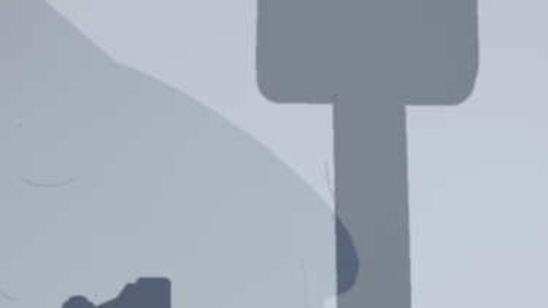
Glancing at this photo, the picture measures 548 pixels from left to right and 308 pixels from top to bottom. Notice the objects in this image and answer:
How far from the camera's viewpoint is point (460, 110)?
0.157 metres

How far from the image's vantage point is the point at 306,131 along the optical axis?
166 millimetres

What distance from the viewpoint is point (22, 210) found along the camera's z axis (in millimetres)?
181

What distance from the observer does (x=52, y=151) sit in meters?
0.183

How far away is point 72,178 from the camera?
17.9 centimetres

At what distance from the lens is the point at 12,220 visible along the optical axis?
18.1 cm

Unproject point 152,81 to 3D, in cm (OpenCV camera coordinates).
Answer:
(-3.1, -1.9, 18.0)

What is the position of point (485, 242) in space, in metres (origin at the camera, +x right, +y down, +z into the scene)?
(0.048, 0.020, 0.149)

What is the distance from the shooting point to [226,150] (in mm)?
170

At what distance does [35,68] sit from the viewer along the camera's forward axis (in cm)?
18.9

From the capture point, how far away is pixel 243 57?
0.175 m
